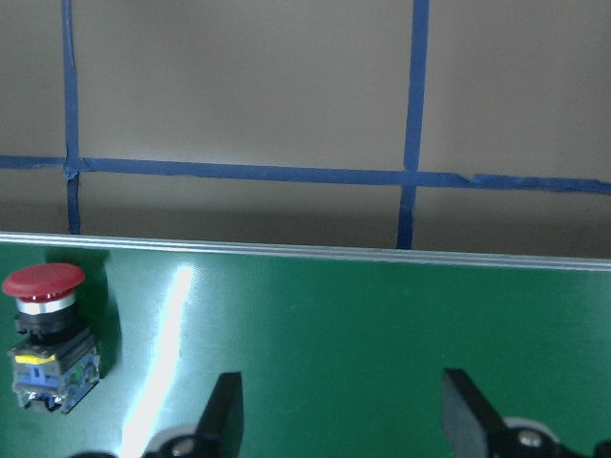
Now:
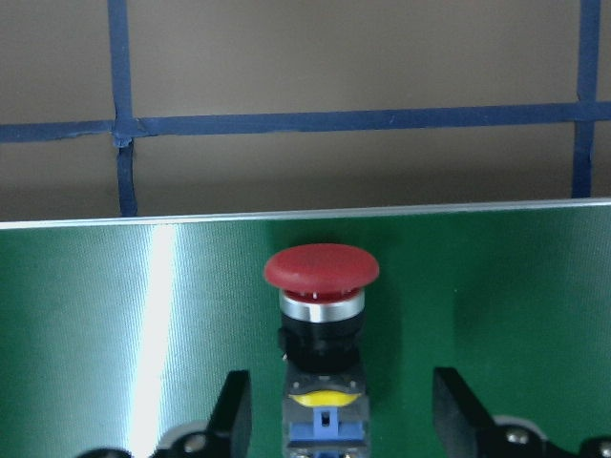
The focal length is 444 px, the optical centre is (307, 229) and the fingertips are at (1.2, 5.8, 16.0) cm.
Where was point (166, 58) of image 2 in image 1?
[104, 116]
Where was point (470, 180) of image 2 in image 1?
[321, 223]
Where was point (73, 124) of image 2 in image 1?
[37, 158]
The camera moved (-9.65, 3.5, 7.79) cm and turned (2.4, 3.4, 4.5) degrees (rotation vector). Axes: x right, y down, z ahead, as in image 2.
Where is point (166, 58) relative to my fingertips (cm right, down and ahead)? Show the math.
In image 1: (104, 116)
Lens distortion: small
Corrected for the turn = (104, 116) rotated by (-2.4, -3.4, -4.5) degrees = (65, 150)
Disparity in x = 65 - 166 = -101 px
Pixels from centre = 65 - 307 = -242 px
Depth = (focal length · move right - pixels from centre · move ahead) / disparity = (444 · (-9.65) - (-242) · 7.79) / (-101) = (-4284.6 - (-1885.18)) / (-101) = -2399.42 / (-101) = 23.8 cm
Right of the camera = (x - centre x) · depth / focal length = (166 - 307) · 23.8 / 444 = -7.6 cm
Down from the camera = (y - centre y) · depth / focal length = (58 - 229) · 23.8 / 444 = -9.2 cm
From the fingertips = (right, down, depth) - fingertips = (-7.6, -9.2, 23.8) - (1.2, 5.8, 16.0) = (-8.8, -15.0, 7.8) cm
Between the fingers? no
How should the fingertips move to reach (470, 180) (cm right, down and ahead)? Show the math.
In image 1: (321, 223)
Lens distortion: small
Corrected for the turn = (321, 223) rotated by (-2.4, -3.4, -4.5) degrees = (295, 242)
Disparity in x = 295 - 470 = -175 px
Pixels from centre = 295 - 307 = -12 px
Depth = (focal length · move right - pixels from centre · move ahead) / disparity = (444 · (-9.65) - (-12) · 7.79) / (-175) = (-4284.6 - (-93.48)) / (-175) = -4191.12 / (-175) = 23.9 cm
Right of the camera = (x - centre x) · depth / focal length = (470 - 307) · 23.9 / 444 = 8.8 cm
Down from the camera = (y - centre y) · depth / focal length = (180 - 229) · 23.9 / 444 = -2.6 cm
From the fingertips = (right, down, depth) - fingertips = (8.8, -2.6, 23.9) - (1.2, 5.8, 16.0) = (7.6, -8.4, 7.9) cm
Between the fingers? no
